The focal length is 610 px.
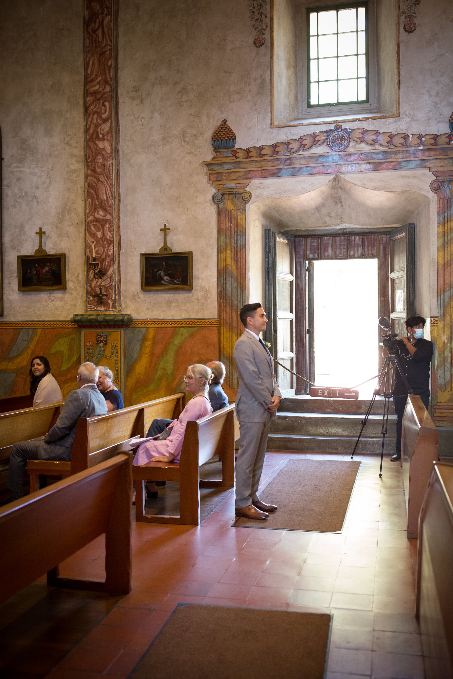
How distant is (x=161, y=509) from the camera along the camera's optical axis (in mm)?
5216

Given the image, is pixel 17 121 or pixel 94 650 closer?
pixel 94 650

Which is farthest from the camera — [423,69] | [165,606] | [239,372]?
[423,69]

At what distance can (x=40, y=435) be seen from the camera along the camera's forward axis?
241 inches

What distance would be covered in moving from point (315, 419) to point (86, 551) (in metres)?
4.50

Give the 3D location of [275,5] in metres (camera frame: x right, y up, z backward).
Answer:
(0.65, 4.49, -8.13)

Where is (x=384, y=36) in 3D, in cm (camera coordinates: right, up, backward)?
(214, 410, -819)

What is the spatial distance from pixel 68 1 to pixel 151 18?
1.30 metres

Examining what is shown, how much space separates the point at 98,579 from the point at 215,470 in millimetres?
3029

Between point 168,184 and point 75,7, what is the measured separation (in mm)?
2958

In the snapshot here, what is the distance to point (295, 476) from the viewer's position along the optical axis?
6429mm

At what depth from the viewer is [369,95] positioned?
8461 millimetres

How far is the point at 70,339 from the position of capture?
881cm

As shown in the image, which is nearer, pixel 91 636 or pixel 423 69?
pixel 91 636

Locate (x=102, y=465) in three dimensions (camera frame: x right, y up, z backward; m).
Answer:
(-0.69, -0.70, -3.39)

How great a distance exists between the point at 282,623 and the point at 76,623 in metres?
1.07

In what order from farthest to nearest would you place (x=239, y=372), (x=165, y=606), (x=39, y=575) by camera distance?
1. (x=239, y=372)
2. (x=165, y=606)
3. (x=39, y=575)

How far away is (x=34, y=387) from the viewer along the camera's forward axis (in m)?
7.13

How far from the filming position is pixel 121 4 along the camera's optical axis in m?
8.58

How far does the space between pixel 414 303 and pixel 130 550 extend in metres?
5.95

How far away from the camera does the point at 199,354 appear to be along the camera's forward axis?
27.6 feet

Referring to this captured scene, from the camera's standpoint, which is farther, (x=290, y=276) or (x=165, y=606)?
(x=290, y=276)

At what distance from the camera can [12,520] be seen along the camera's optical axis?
2.51 metres
